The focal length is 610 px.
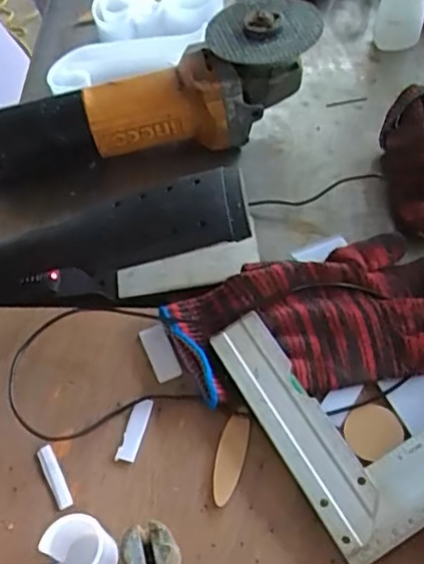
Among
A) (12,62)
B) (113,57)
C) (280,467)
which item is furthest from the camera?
(12,62)

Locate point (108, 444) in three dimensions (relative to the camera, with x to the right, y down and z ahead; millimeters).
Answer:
(-61, 96, 359)

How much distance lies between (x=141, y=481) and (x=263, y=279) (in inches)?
5.66

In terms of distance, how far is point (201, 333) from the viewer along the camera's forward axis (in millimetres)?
385

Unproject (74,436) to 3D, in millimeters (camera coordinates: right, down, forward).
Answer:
(-81, 92, 360)

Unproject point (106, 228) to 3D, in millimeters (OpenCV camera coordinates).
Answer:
(-68, -34, 390)

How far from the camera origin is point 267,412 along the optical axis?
349mm

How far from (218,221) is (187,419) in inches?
4.79

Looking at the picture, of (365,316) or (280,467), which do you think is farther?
(365,316)

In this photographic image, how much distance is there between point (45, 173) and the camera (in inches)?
18.42

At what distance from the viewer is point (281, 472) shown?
34.4 centimetres

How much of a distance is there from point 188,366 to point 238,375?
3.6cm

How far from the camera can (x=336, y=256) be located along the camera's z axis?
408 millimetres

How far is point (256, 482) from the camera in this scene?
0.341m

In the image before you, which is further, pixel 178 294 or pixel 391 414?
pixel 178 294

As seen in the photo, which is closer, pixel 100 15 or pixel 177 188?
pixel 177 188

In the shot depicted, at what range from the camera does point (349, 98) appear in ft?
1.798

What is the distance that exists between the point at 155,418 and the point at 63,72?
317 mm

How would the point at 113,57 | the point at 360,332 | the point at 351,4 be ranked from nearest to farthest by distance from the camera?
the point at 360,332
the point at 113,57
the point at 351,4

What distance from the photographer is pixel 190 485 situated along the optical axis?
34.2 centimetres

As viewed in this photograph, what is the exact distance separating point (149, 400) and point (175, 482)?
0.173 feet

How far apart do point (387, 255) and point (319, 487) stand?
0.555 ft

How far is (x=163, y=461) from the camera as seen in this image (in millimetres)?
353
